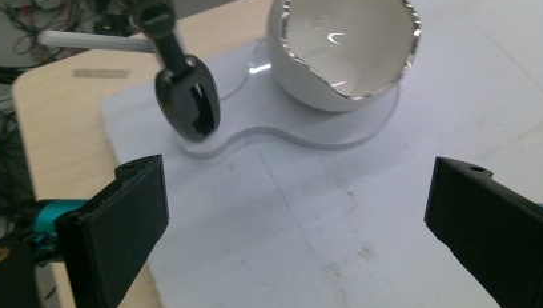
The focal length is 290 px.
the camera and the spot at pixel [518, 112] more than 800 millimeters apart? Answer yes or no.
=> no
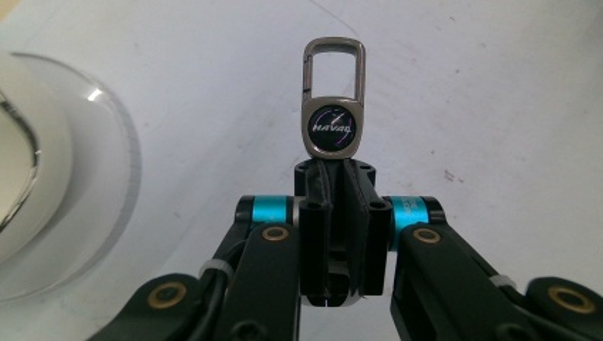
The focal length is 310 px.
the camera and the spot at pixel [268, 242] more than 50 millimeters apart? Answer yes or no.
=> yes
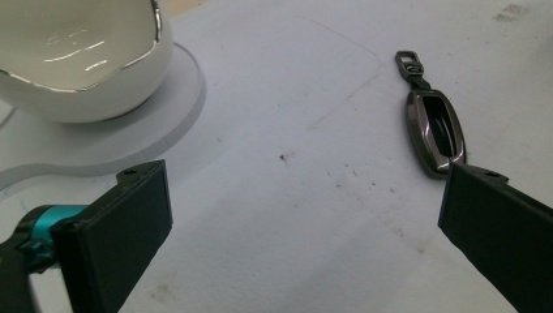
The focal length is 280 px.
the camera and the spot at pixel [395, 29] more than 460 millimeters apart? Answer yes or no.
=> no
